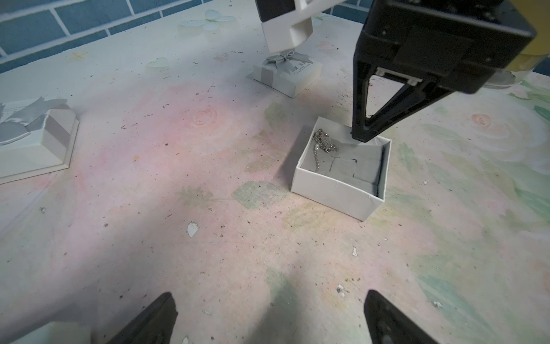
Along the approach vector, what's the offset from the TCP to the jewelry box at (336,190)?
[A] 73.3 cm
[B] 16.3 cm
[C] 7.7 cm
[D] 34.5 cm
C
left or right of the jaws: the jewelry box at (336,190)
[A] right
[B] left
A
Check the wrist cam and decide if the hand goes up or down to aim at the jewelry box at (336,190).
[A] up
[B] down
A
